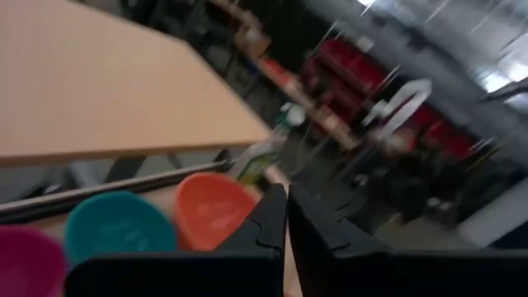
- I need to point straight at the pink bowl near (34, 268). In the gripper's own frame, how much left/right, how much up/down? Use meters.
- left by 0.294 meters; down by 0.189 meters
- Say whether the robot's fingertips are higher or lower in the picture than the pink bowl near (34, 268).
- higher
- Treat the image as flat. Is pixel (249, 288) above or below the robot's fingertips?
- below
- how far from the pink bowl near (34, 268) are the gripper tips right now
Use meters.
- roughly 0.383 meters
